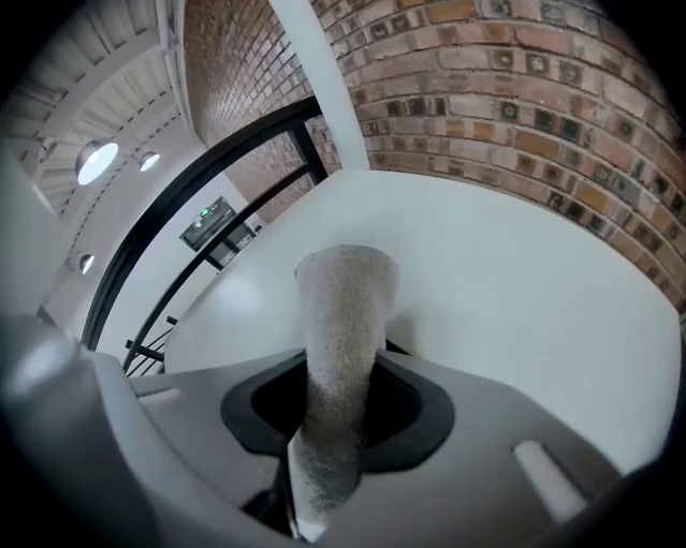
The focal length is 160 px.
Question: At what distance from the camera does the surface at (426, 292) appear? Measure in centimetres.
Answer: It's roughly 14.0 centimetres from the lens.

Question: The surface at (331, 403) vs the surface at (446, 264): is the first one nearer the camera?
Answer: yes

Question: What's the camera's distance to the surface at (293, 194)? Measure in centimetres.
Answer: The camera is 148.6 centimetres from the surface at (293, 194).

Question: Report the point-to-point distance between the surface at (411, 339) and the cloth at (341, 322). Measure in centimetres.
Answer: Straight line: 7.4 centimetres.

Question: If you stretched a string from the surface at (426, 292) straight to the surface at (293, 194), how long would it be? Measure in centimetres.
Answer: roughly 167.4 centimetres

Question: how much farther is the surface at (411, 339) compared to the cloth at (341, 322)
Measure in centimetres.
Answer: 3.8 centimetres farther.

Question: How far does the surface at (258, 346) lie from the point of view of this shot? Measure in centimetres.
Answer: Roughly 16.7 centimetres from the viewpoint.

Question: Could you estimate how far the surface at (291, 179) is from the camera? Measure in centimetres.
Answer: The depth is 55.1 centimetres.

